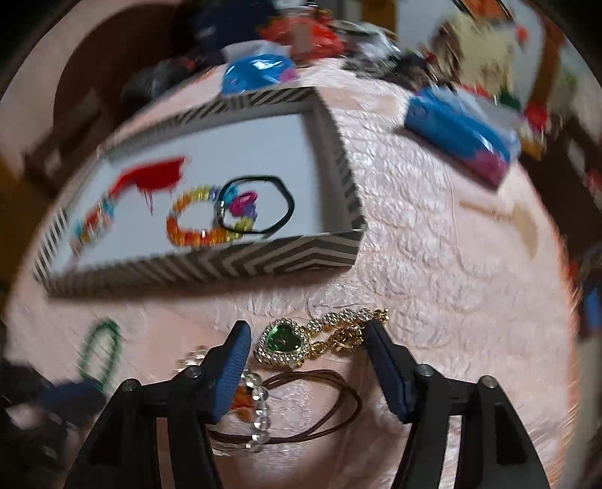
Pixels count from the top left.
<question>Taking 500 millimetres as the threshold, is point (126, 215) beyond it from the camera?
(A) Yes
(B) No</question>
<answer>(B) No</answer>
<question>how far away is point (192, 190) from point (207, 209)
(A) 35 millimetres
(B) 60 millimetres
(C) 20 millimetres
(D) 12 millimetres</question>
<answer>(A) 35 millimetres</answer>
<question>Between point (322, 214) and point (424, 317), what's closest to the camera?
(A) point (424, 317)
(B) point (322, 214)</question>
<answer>(A) point (424, 317)</answer>
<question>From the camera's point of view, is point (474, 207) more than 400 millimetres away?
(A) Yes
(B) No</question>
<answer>(B) No</answer>
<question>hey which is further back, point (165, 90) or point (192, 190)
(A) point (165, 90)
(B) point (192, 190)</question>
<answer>(A) point (165, 90)</answer>
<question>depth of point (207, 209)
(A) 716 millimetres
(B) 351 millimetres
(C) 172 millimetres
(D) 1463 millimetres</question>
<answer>(C) 172 millimetres</answer>
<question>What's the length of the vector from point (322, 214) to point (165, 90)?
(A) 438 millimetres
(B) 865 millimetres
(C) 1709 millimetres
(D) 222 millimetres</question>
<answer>(B) 865 millimetres</answer>
